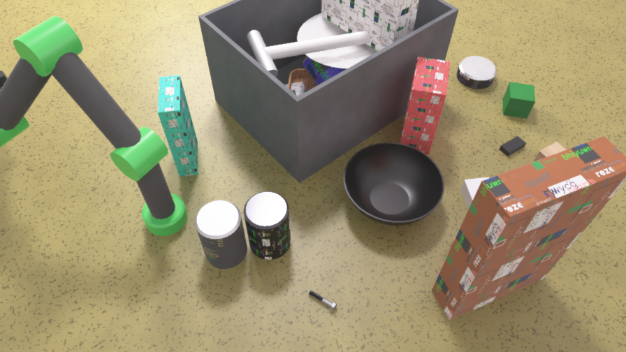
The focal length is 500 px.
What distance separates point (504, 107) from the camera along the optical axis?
1.094m

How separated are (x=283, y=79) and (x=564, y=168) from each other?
698 mm

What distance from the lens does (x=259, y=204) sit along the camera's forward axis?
2.661ft

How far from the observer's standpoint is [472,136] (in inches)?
41.48

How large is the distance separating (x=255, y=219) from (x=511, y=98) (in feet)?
2.035

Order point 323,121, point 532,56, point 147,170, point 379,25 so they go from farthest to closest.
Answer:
1. point 532,56
2. point 379,25
3. point 323,121
4. point 147,170

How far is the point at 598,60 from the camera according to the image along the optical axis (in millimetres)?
1209

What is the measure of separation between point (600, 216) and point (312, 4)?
2.404 ft

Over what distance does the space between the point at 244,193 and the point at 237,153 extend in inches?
4.05

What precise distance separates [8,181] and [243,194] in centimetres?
46.5

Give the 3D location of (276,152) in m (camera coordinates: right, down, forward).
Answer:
(-0.073, -0.047, 0.987)

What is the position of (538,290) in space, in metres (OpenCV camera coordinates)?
(0.381, 0.193, 0.840)

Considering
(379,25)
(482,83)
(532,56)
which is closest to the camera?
(379,25)

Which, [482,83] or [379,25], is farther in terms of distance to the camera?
[482,83]

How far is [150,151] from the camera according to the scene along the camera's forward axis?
75.5 centimetres

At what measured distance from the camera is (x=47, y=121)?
1072mm

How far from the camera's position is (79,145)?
1031 millimetres

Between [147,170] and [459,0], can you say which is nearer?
[147,170]

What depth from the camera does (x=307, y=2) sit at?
109.9 centimetres

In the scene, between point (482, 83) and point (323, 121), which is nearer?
point (323, 121)

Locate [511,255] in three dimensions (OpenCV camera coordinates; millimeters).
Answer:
(270, 109, 676)

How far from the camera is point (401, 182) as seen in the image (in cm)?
97.1

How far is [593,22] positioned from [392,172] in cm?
77.5
